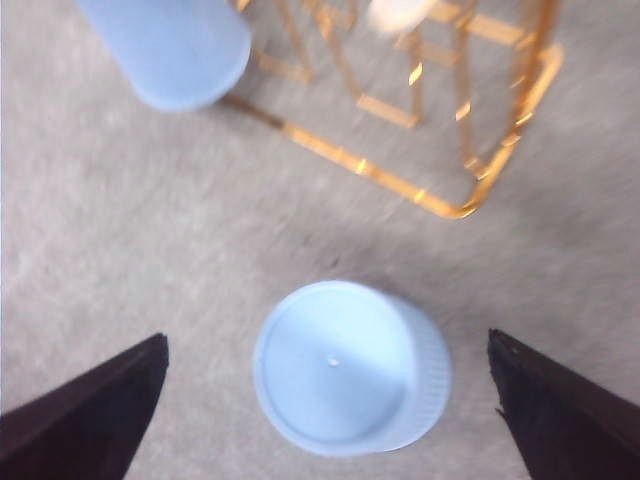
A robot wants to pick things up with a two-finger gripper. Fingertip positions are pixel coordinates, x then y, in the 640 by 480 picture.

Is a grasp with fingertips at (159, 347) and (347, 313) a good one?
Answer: No

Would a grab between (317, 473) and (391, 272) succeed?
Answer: Yes

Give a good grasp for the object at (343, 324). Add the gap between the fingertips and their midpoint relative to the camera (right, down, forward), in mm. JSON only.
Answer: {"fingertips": [[334, 474], [361, 269]], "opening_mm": 78, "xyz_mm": [8, 50, 179]}

